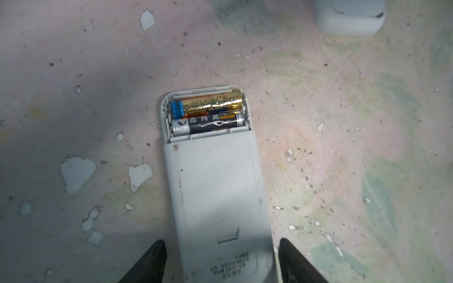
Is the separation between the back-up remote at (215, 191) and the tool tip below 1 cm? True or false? False
